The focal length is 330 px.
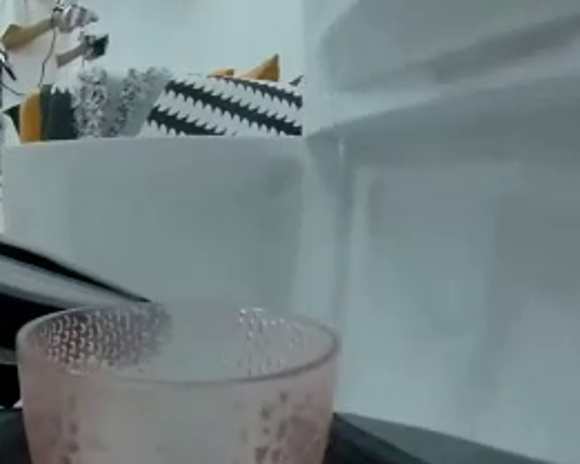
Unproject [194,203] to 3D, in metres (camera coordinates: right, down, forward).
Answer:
(-0.082, -0.026, 0.285)

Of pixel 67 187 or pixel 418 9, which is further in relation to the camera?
pixel 67 187

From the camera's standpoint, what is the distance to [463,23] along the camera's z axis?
125 millimetres

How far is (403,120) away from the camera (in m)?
0.191

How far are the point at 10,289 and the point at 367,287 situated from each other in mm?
250

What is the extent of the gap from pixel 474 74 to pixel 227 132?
19.02 inches

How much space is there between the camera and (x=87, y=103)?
18.31 inches

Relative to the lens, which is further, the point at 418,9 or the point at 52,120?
the point at 52,120

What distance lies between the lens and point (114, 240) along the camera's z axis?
0.918 feet

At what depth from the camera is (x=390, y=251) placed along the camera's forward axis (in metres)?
0.270

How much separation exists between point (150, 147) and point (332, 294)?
7.64 inches

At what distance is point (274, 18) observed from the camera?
113.0 centimetres

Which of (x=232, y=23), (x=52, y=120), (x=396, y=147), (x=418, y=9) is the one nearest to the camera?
(x=418, y=9)

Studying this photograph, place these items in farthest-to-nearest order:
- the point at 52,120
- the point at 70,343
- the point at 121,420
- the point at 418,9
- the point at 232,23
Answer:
the point at 232,23, the point at 52,120, the point at 418,9, the point at 70,343, the point at 121,420

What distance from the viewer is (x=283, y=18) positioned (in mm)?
1070

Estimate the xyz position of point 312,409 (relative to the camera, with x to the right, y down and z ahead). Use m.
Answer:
(0.006, 0.036, 0.065)

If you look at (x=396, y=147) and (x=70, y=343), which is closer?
(x=70, y=343)

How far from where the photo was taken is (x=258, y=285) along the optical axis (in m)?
0.303

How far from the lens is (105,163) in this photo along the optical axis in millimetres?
252

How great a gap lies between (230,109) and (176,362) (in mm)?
546

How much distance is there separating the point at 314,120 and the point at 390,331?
17.9 cm

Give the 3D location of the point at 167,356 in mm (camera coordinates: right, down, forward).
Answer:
(-36, 39, 94)

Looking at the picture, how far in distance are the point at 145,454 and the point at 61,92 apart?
62.0 cm
